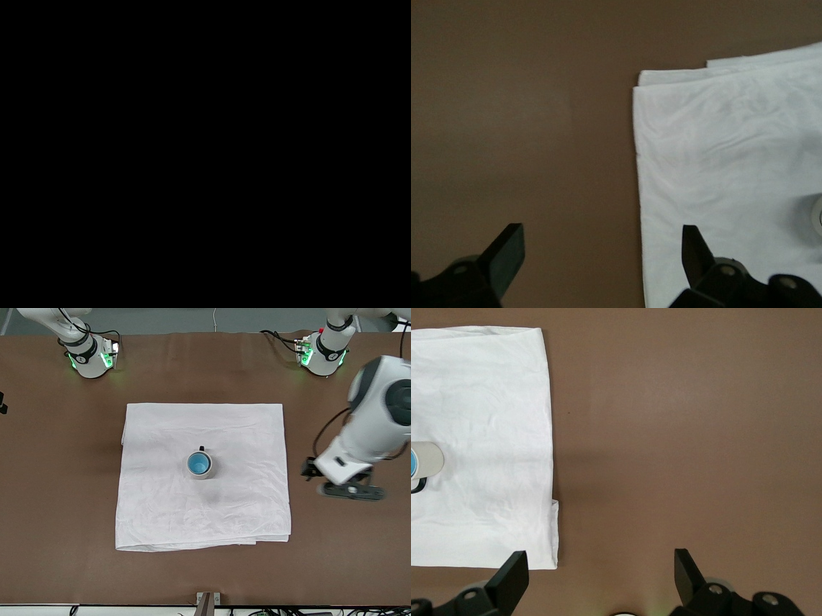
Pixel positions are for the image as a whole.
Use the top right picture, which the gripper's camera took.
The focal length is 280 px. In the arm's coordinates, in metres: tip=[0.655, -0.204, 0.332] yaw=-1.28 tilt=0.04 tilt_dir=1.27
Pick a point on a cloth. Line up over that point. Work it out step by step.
Cloth: pixel (733, 143)
Going straight down, the gripper lands at: (621, 160)
Error right in the image ≈ 0.196 m
Error up in the image ≈ 0.029 m
Image right, in the arm's axes = (cos(yaw), sin(yaw)) = (cos(-1.28), sin(-1.28)) = (0.287, -0.958)
Image up, in the arm's axes = (-sin(yaw), cos(yaw)) = (0.958, 0.287)
Move = error right × image right + error up × image up = 0.196 × (0.287, -0.958) + 0.029 × (0.958, 0.287) = (0.084, -0.179) m
New position = tip + move = (0.655, -0.204) + (0.084, -0.179) = (0.739, -0.383) m
Length of the move = √(0.084² + (-0.179)²) = 0.198 m
Lined up before moving (within 0.02 m)? 0.198 ≥ 0.02, so no
